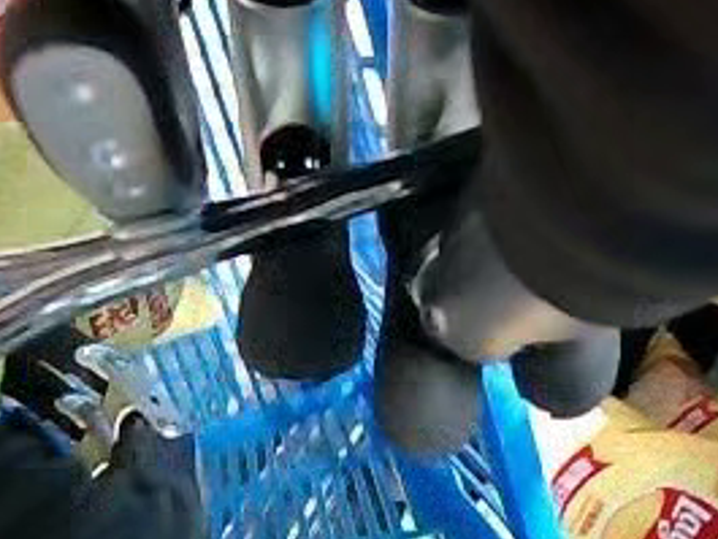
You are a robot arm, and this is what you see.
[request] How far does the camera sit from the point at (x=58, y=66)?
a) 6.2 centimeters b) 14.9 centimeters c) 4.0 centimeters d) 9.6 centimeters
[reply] d) 9.6 centimeters
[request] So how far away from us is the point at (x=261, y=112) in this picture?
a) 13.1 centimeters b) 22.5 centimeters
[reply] a) 13.1 centimeters
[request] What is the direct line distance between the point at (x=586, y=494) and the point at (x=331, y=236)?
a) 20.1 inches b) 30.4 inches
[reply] a) 20.1 inches
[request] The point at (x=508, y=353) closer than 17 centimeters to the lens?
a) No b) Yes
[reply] b) Yes
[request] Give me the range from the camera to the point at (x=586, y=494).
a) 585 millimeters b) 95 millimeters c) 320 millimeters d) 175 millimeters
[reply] a) 585 millimeters
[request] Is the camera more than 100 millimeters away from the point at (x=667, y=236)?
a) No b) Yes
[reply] a) No
